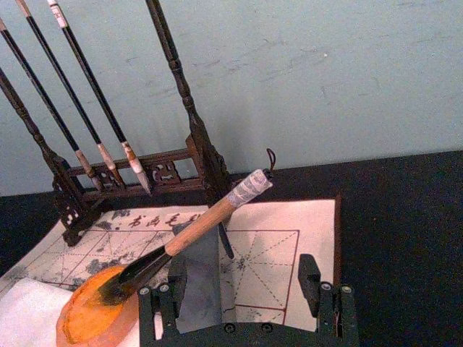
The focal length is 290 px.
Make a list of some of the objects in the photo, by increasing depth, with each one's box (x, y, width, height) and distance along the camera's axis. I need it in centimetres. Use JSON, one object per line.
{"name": "calligraphy practice sheet", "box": [0, 200, 335, 130], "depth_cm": 27.9}
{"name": "orange dish", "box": [56, 265, 82, 82], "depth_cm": 28.1}
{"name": "large calligraphy brush", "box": [89, 170, 184, 136], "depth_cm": 30.0}
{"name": "white paper", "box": [0, 278, 72, 69], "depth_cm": 33.7}
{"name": "dark wooden brush stand", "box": [17, 0, 215, 246], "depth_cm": 45.4}

